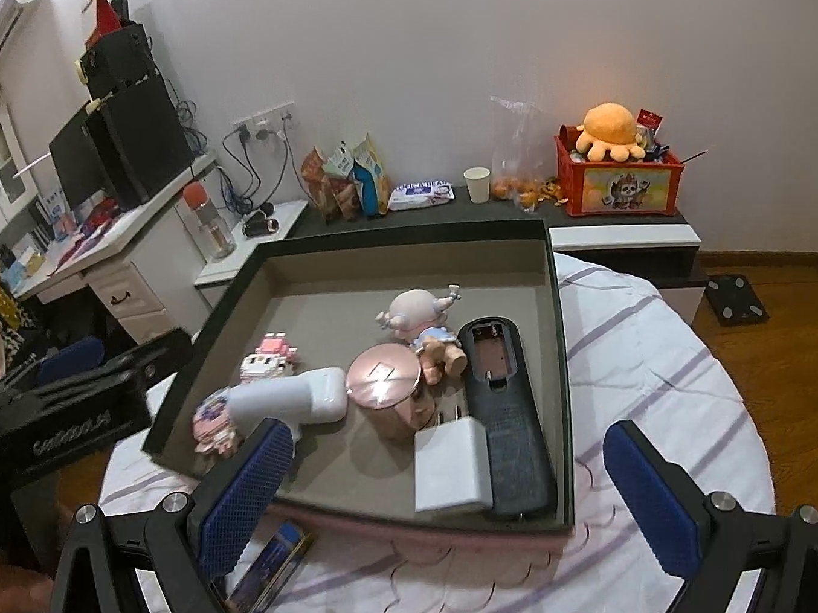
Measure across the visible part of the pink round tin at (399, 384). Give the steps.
Real size ≈ 4.2 cm
Edges: (363, 414), (420, 368)
Size in pixels = √((420 - 363)² + (414 - 368)²) = 73 px
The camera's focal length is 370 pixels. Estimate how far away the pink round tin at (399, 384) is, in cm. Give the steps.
Distance = focal length · real size / size in pixels = 370 · 4.2 / 73 = 21.3 cm
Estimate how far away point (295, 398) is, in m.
0.220
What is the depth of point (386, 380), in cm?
20.9
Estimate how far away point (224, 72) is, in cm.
85.0
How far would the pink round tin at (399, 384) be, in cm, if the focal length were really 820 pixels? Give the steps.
Distance = focal length · real size / size in pixels = 820 · 4.2 / 73 = 47.2 cm
